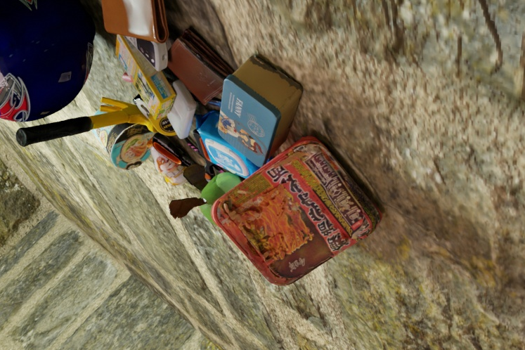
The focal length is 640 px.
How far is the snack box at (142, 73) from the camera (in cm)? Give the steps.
Endpoints: (120, 35), (163, 118)
True size ≈ 15.2 cm
Size in the image = √((163 − 120)² + (118 − 35)²) = 93 px
Depth = focal length × true size ÷ size in the image = 640 × 15.2 ÷ 93 = 104.6 cm
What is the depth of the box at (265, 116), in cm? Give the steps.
Endpoints: (285, 71), (230, 144)
True size ≈ 12.0 cm
Size in the image = √((285 − 230)² + (144 − 71)²) = 91 px
Depth = focal length × true size ÷ size in the image = 640 × 12.0 ÷ 91 = 84.4 cm
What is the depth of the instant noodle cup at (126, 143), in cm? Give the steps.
Endpoints: (93, 133), (154, 133)
True size ≈ 12.7 cm
Size in the image = 154 − 93 = 61 px
Depth = focal length × true size ÷ size in the image = 640 × 12.7 ÷ 61 = 133.2 cm
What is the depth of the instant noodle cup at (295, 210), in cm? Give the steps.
Endpoints: (244, 255), (351, 177)
True size ≈ 18.2 cm
Size in the image = √((351 − 244)² + (255 − 177)²) = 132 px
Depth = focal length × true size ÷ size in the image = 640 × 18.2 ÷ 132 = 88.2 cm
